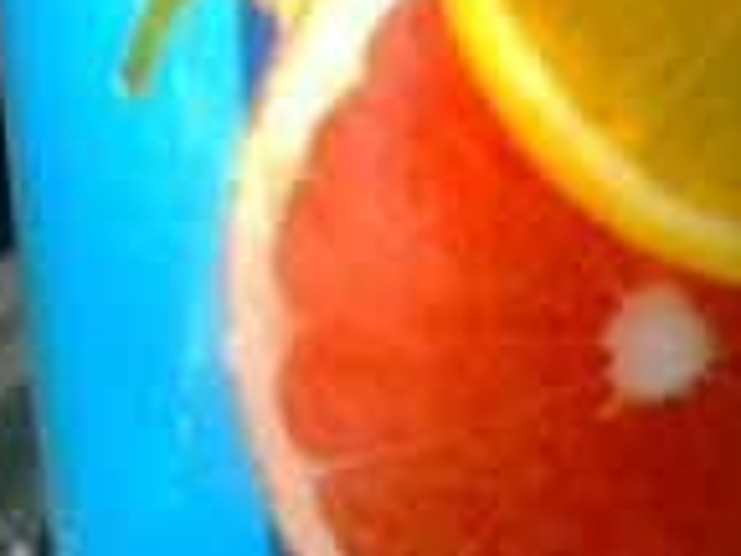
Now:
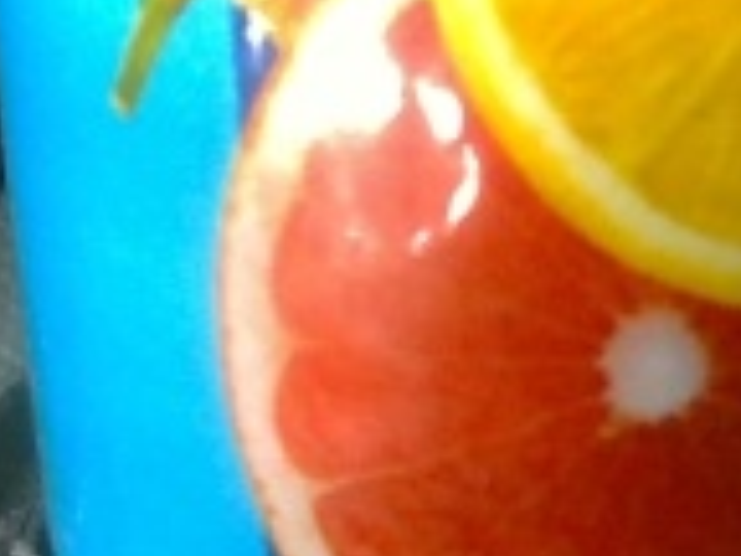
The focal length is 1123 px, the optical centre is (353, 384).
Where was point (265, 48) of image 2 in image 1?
moved
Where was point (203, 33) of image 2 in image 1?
moved
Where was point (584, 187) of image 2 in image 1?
moved
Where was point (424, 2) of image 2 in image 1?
moved
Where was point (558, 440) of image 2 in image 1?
moved
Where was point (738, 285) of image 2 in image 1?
moved
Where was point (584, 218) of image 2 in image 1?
moved
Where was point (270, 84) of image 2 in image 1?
moved
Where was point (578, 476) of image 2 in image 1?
moved
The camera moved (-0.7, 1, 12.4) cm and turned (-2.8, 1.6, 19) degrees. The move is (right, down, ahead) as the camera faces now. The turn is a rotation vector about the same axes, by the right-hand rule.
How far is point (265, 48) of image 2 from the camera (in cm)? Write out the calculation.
Match in image 1: it moved, so can't triangulate
Estimated depth ≈ 4.2 cm
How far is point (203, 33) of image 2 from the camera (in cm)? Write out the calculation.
Match in image 1: it moved, so can't triangulate
Estimated depth ≈ 4.3 cm
